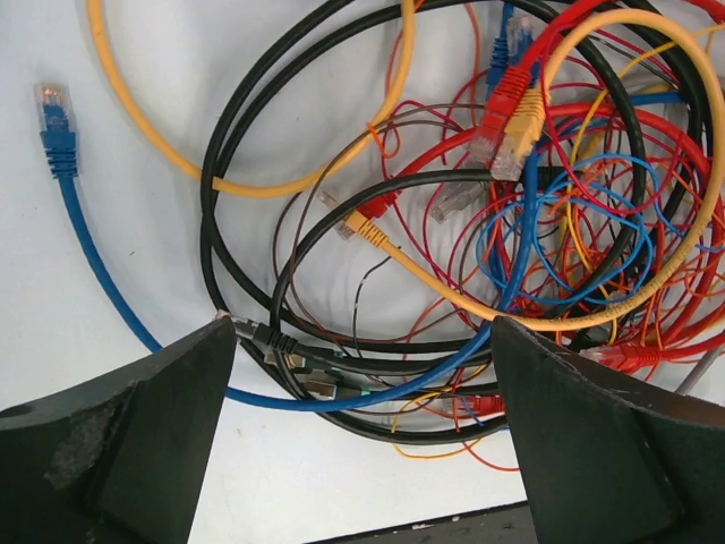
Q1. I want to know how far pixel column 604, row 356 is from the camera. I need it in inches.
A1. ~9.6 inches.

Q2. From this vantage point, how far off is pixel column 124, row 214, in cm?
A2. ~23.0 centimeters.

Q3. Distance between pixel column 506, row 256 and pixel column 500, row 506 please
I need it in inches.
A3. ~7.5 inches.

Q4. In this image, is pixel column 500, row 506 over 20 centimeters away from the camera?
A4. Yes.

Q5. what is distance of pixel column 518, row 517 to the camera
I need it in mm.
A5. ~323 millimeters.

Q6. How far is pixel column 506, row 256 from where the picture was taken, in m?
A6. ~0.258 meters.

